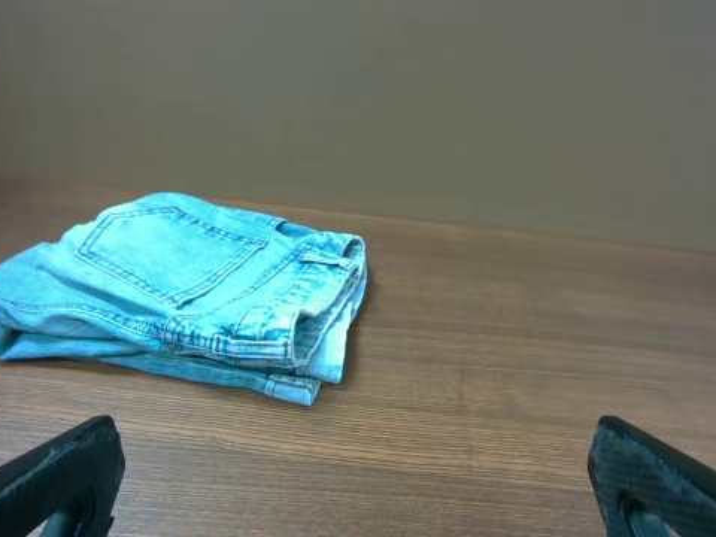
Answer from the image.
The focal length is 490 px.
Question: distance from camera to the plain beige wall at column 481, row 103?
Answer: Approx. 55.1 cm.

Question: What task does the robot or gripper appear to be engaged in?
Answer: Apparently handling or folding clothing.

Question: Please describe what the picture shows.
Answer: A light blue denim garment lies folded on a brown wood-grain surface in front of a plain wall, with two dark gripper fingers visible at the lower corners.

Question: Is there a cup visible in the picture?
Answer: No, there is not.

